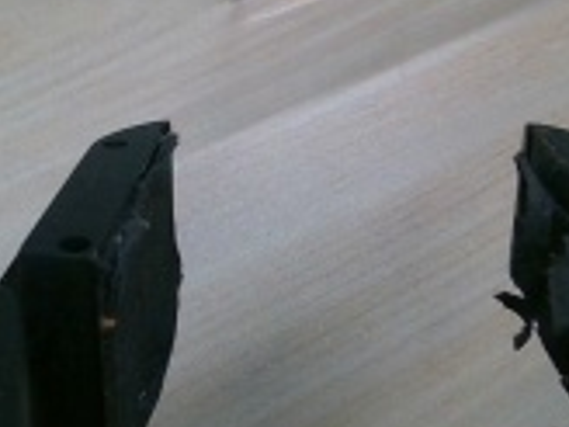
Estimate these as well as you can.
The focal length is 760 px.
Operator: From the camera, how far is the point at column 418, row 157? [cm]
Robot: approx. 16.0 cm
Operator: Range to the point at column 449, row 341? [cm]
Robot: approx. 14.2 cm
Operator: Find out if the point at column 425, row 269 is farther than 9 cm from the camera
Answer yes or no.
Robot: yes
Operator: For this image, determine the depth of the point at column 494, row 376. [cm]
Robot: approx. 14.0 cm
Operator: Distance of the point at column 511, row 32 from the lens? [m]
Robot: approx. 0.180 m
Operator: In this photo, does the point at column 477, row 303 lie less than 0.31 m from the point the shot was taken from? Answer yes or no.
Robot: yes
